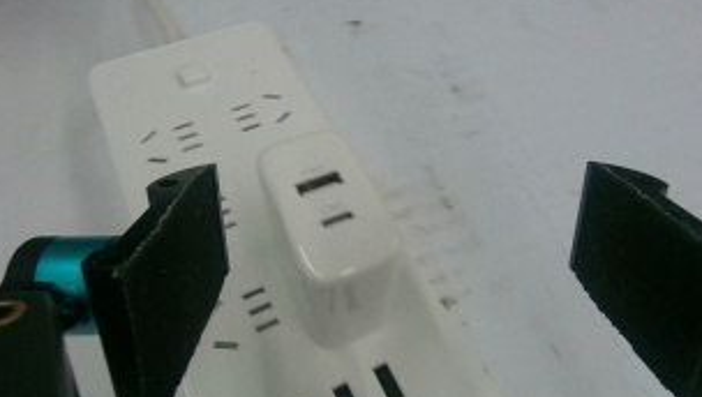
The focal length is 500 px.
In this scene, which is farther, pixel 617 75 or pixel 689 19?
pixel 689 19

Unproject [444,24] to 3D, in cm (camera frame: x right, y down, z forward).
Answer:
(5.6, -10.4, 30.2)

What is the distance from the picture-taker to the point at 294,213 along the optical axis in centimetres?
12.9

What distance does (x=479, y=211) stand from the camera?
22.6cm

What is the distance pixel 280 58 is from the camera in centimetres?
23.5

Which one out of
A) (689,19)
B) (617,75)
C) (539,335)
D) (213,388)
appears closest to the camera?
(213,388)

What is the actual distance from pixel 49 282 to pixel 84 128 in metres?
0.192

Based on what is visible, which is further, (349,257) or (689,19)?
(689,19)

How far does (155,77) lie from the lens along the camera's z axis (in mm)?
226

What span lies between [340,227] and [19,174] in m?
0.183

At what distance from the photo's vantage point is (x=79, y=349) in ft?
0.612

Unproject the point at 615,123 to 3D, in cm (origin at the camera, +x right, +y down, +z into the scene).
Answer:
(13.7, -3.9, 25.9)

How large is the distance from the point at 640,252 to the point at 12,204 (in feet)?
0.793

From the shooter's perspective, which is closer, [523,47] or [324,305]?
[324,305]

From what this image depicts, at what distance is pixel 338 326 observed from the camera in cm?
14.4

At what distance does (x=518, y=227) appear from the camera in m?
0.221

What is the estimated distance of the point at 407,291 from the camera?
0.169 metres

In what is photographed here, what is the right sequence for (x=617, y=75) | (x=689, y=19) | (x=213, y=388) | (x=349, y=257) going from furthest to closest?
1. (x=689, y=19)
2. (x=617, y=75)
3. (x=213, y=388)
4. (x=349, y=257)

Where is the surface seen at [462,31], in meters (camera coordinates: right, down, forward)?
(0.066, -0.098, 0.299)

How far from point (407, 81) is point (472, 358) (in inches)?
6.41

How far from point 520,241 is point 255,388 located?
12.9 cm

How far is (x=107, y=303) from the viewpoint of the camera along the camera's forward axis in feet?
0.242
